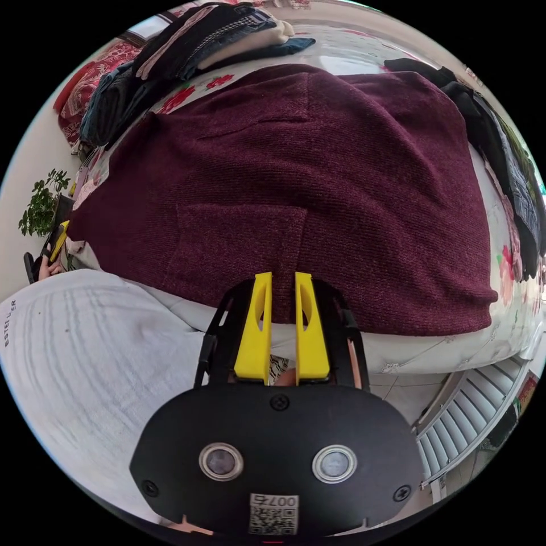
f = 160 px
[INFO] depth of pixel (x=274, y=339) (cm): 19
[INFO] depth reading for pixel (x=300, y=267) (cm): 17
[INFO] pixel (x=262, y=392) camera range (cm): 5
[INFO] pixel (x=274, y=339) → pixel (x=262, y=392) length (cm): 15
